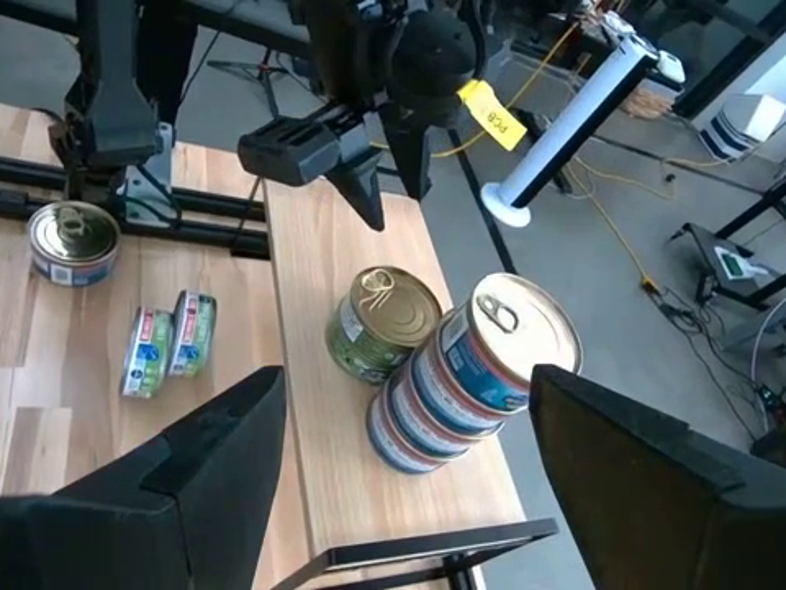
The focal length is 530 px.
I'd like to know the width of the green-labelled tin near [153, 322]. 34 mm
Length of the green-labelled tin near [153, 322] (longest side)? 81 mm
